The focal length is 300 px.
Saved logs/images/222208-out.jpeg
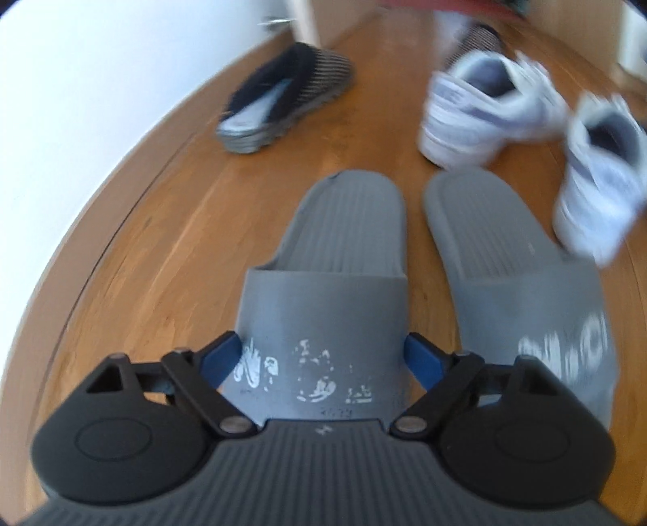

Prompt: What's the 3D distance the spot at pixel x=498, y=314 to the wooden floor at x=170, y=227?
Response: 30 centimetres

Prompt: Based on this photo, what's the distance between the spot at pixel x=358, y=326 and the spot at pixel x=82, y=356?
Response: 28 centimetres

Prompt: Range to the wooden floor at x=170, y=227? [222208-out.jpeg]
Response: 29 centimetres

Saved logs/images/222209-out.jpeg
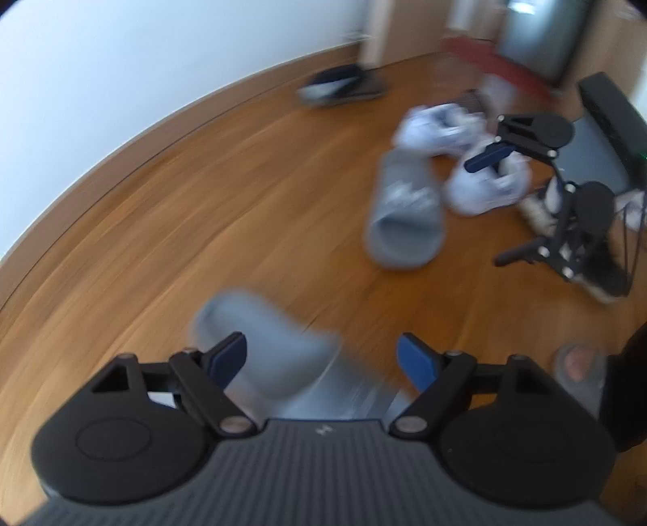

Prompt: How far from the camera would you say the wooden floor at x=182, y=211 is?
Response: 41 centimetres

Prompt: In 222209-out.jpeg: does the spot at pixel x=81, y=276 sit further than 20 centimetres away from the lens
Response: Yes

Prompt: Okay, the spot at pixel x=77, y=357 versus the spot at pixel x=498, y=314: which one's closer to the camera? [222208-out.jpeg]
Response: The spot at pixel x=498, y=314

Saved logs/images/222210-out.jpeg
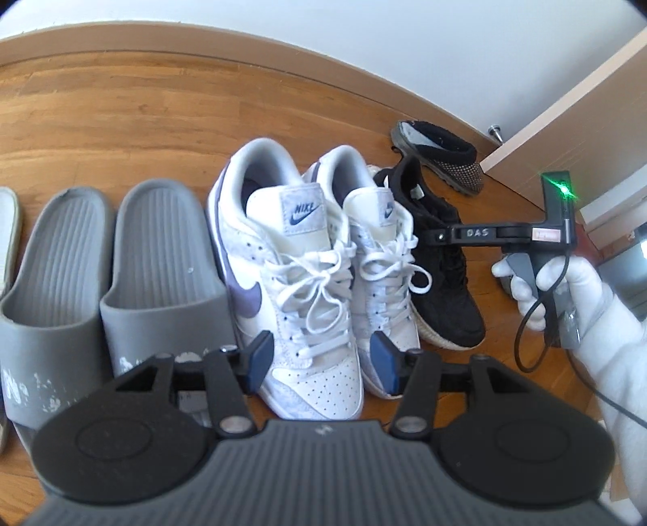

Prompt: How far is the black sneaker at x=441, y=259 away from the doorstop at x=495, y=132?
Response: 61 centimetres

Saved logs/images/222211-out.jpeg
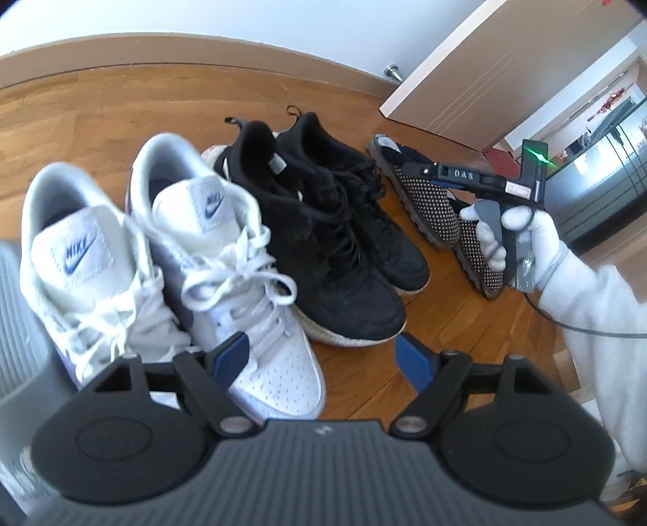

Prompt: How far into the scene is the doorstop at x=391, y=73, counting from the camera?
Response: 62 centimetres

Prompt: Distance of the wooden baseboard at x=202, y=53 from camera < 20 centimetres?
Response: No

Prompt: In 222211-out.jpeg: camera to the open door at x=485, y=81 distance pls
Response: 61 centimetres

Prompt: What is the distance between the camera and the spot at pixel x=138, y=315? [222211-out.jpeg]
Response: 14 centimetres

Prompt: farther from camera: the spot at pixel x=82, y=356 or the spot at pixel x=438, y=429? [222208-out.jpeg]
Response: The spot at pixel x=82, y=356

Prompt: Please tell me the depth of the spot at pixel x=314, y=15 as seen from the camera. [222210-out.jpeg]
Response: 36 centimetres

